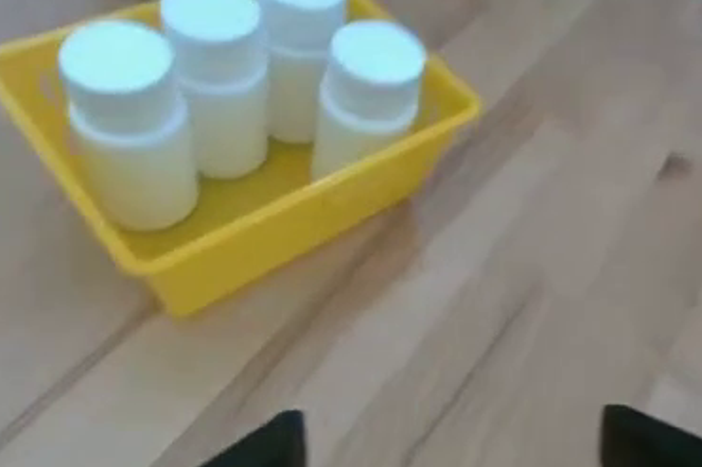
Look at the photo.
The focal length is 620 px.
Would the white bottle near (129, 116) go between two walls 2 centimeters apart? no
Estimate, in the real 3D scene, the distance from the white bottle near (129, 116) to the stored bottle near (377, 51). In cm, please. Roughly is fine. Digits only. 9
How far does the white bottle near (129, 116) extend at its longest? In cm, please. Roughly is fine. Digits only. 8
